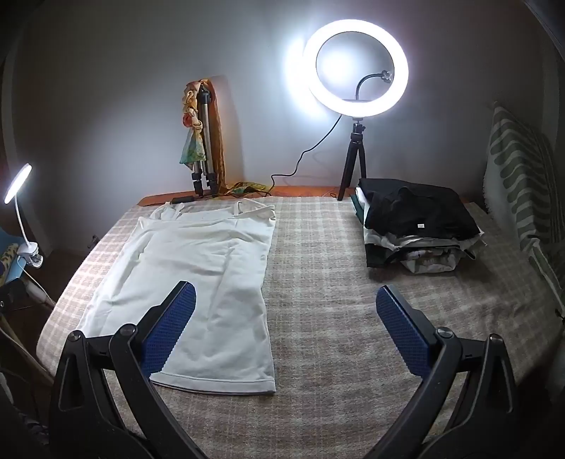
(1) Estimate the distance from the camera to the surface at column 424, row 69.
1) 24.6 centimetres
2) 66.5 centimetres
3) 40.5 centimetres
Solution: 3
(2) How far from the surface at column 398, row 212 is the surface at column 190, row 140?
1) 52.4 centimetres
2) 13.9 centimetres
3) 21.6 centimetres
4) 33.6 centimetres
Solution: 1
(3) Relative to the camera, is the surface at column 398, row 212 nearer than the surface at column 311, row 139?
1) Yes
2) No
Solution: 1
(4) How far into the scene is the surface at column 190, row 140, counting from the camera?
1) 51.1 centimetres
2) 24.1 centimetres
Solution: 1
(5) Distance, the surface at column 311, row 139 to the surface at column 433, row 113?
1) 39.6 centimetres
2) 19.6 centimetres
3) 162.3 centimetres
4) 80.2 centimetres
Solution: 1
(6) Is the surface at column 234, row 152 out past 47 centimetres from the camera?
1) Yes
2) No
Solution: 1
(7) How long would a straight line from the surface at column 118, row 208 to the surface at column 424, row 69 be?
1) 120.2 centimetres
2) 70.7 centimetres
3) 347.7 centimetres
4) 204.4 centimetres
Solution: 1
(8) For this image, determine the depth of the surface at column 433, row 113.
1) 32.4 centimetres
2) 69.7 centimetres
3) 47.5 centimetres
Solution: 3
